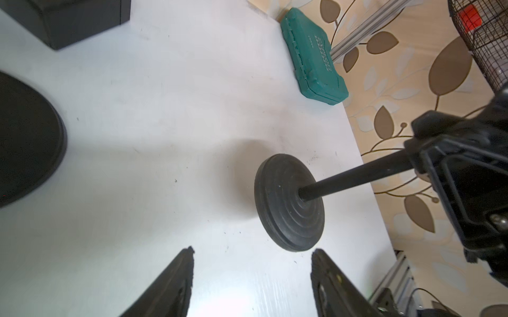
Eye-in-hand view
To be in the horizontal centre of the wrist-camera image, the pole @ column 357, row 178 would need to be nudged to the left.
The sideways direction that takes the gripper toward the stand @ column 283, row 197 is right.
